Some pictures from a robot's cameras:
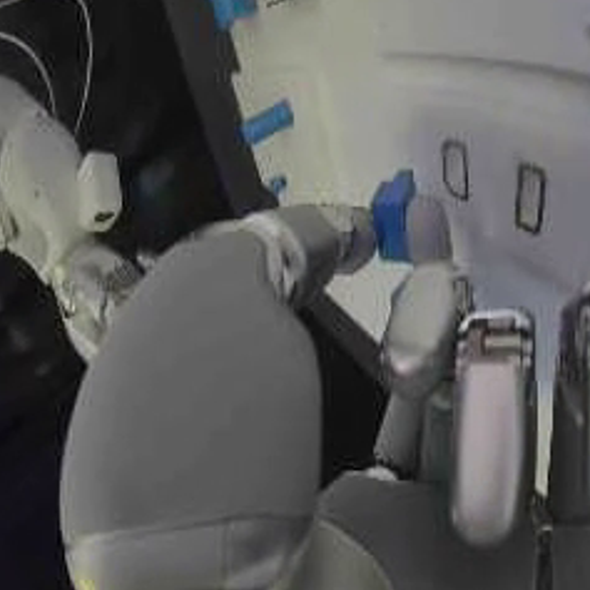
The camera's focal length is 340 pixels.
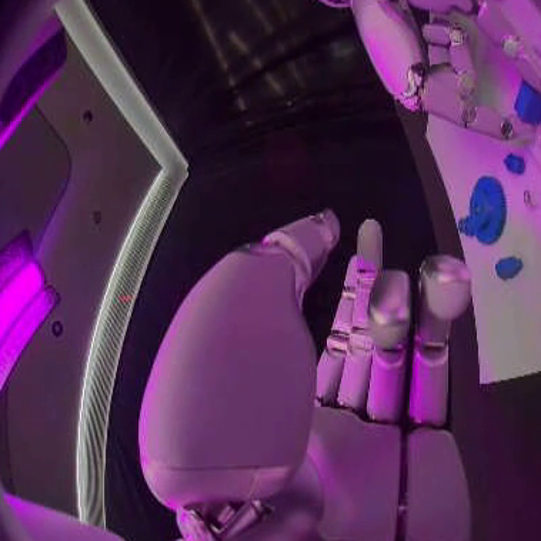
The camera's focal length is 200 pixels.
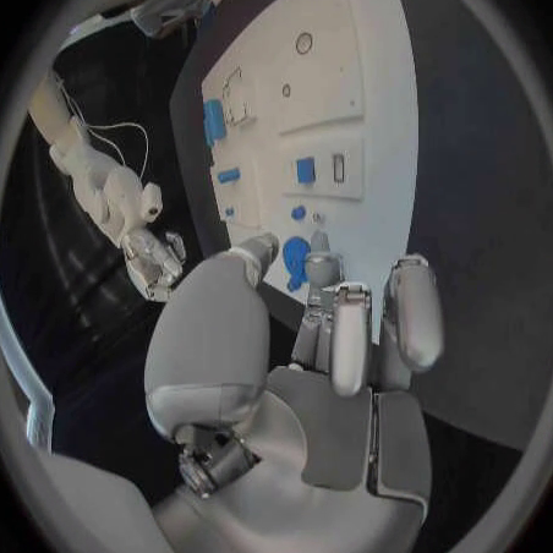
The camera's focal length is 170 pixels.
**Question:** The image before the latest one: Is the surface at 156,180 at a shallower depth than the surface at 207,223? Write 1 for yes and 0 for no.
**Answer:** 0

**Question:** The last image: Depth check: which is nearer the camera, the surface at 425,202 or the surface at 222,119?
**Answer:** Going with the surface at 425,202.

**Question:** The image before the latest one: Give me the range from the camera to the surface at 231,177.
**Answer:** Looks like 50.4 inches.

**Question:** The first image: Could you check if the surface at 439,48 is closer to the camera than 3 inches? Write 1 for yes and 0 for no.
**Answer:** 0

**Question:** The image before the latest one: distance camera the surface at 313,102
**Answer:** 43.7 inches from the camera.

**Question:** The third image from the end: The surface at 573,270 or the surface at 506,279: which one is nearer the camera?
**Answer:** The surface at 573,270.

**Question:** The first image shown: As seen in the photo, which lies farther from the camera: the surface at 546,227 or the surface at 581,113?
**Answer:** It would be the surface at 546,227.

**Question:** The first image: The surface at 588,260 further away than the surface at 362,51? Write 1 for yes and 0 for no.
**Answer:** 0

